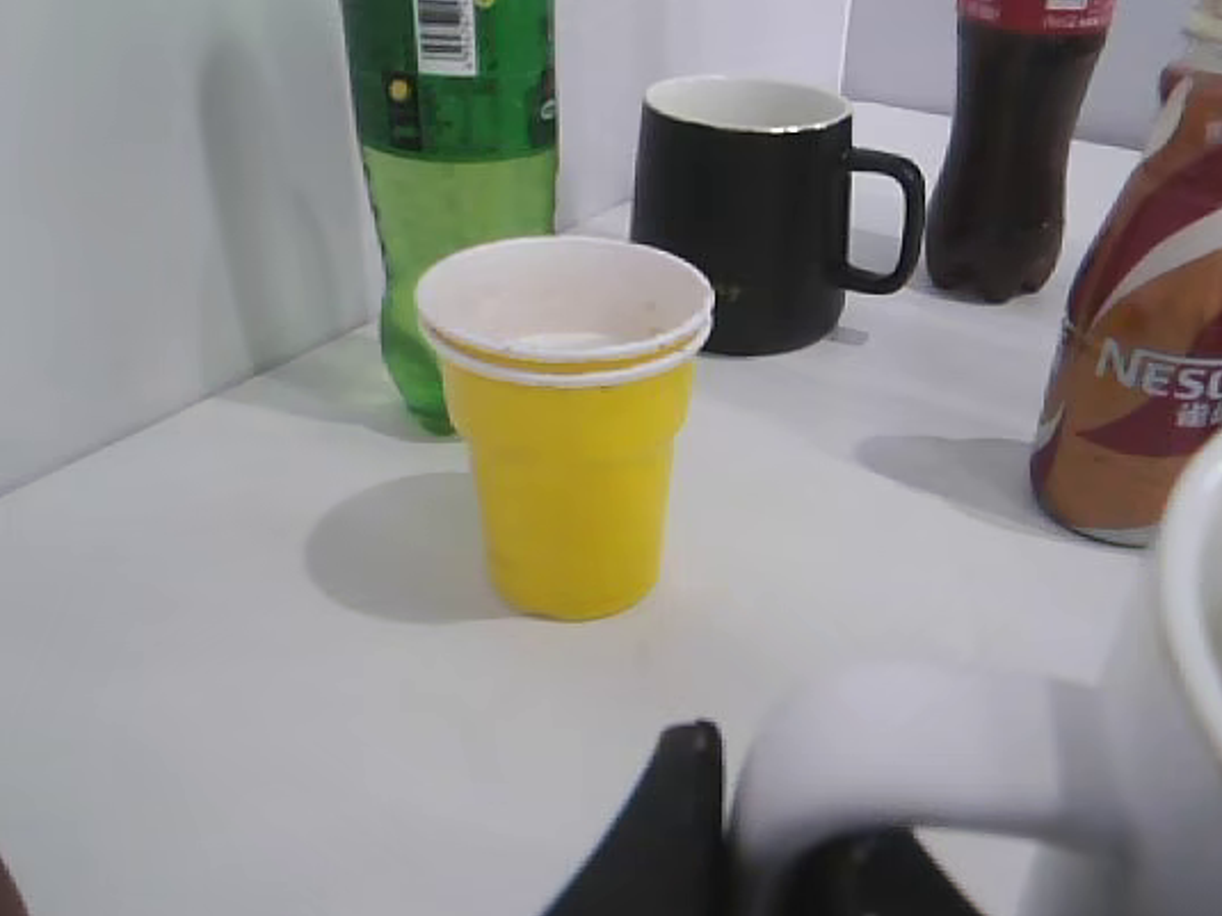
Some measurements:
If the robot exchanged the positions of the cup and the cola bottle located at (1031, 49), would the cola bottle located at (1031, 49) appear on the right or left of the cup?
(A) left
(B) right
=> (A)
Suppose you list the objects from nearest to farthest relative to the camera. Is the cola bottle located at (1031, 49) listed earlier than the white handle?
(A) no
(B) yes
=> (A)
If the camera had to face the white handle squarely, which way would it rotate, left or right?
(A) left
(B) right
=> (B)
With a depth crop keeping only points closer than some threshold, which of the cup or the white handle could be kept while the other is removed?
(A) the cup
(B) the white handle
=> (B)
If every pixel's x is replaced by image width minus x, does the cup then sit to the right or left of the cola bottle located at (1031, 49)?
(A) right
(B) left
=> (A)
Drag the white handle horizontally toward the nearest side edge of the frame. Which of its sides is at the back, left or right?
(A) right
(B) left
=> (B)
